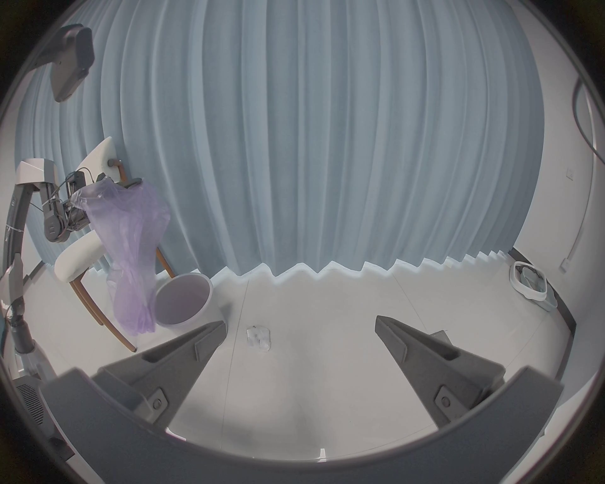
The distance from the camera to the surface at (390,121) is 442 millimeters.
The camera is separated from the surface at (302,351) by 495 millimeters.
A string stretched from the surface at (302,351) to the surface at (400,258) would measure 678 millimeters.
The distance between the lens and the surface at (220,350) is 490 millimeters.
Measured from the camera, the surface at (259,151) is 513 millimeters away.
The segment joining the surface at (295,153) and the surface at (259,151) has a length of 129 millimeters.
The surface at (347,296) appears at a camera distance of 689 millimeters.
